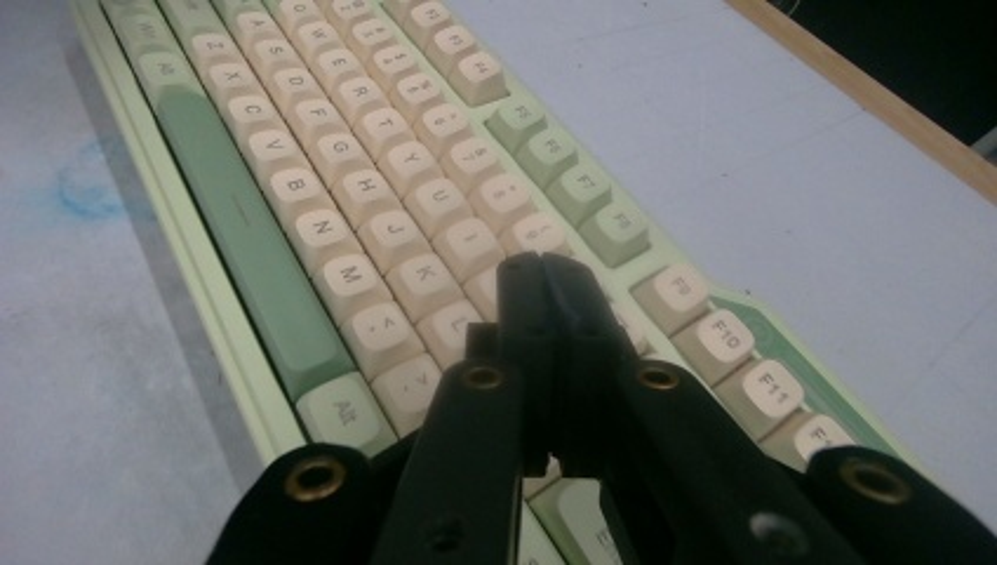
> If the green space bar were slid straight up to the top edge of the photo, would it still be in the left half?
yes
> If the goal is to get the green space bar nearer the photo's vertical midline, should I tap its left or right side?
left
